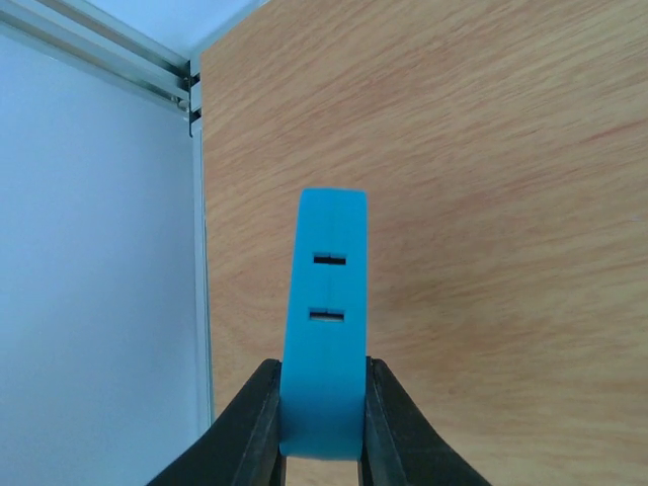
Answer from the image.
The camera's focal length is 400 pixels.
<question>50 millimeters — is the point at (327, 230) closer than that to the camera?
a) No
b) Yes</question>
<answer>a</answer>
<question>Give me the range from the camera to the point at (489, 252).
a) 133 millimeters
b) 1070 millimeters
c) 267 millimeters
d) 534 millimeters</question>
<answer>a</answer>
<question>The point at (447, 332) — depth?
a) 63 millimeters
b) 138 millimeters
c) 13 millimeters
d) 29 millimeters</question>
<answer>b</answer>
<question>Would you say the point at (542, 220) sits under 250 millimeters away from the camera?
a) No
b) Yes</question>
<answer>b</answer>
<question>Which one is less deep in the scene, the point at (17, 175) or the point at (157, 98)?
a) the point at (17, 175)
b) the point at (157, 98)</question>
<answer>a</answer>
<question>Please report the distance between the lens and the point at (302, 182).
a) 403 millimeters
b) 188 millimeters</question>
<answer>b</answer>
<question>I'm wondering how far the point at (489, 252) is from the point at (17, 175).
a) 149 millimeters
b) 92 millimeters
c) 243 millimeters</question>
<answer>c</answer>
